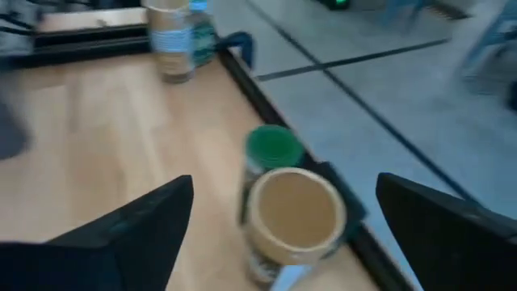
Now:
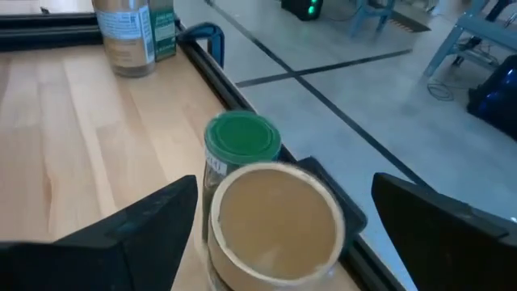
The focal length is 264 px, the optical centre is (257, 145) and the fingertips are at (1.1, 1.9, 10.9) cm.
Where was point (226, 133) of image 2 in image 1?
[261, 143]
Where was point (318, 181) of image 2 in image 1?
[328, 182]
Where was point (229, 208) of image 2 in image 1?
[263, 201]
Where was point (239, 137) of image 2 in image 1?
[270, 148]
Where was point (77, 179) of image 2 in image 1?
[139, 171]
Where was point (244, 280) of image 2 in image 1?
[271, 246]
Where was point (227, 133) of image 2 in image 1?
[262, 143]
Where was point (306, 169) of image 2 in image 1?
[319, 173]
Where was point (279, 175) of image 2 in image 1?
[298, 177]
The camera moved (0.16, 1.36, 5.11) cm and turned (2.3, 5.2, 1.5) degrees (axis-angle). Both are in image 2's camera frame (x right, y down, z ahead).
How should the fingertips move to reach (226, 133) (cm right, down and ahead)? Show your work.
Match in image 1: (261, 143)
Lens distortion: small
Without the rotation = (261, 143) rotated by (-2.3, -5.2, -1.5) degrees = (237, 154)
Shift in y = 154 - 133 = 21 px
Pixels from centre = 154 - 145 = 9 px
Depth = (focal length * move down - pixels from centre * move ahead) / shift = (264 * 1.36 - 9 * 5.11) / 21 = (359.04 - 45.99) / 21 = 313.05 / 21 = 14.9 cm
Right of the camera = (x - centre x) * depth / focal length = (226 - 257) * 14.9 / 264 = -1.7 cm
Down from the camera = (y - centre y) * depth / focal length = (133 - 145) * 14.9 / 264 = -0.7 cm
Offset = (right, down, depth) - fingertips = (-1.7, -0.7, 14.9) - (1.1, 1.9, 10.9) = (-2.8, -2.6, 4.0) cm
Would closing now pinch that exact spot? no
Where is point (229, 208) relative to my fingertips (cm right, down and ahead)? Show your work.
Match in image 1: (263, 201)
Lens distortion: small, but the point shifts too little to triangulate reliably
Estimated depth ~ 12.0 cm
Right of the camera = (x - centre x) * depth / focal length = (229 - 257) * 12.0 / 264 = -1.3 cm
Down from the camera = (y - centre y) * depth / focal length = (208 - 145) * 12.0 / 264 = 2.9 cm
Offset = (right, down, depth) - fingertips = (-1.3, 2.9, 12.0) - (1.1, 1.9, 10.9) = (-2.4, 1.0, 1.1) cm
Would closing now pinch that exact spot? maybe
